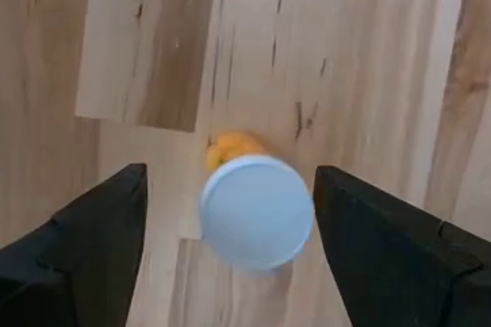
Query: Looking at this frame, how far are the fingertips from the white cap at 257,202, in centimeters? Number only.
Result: 0.9
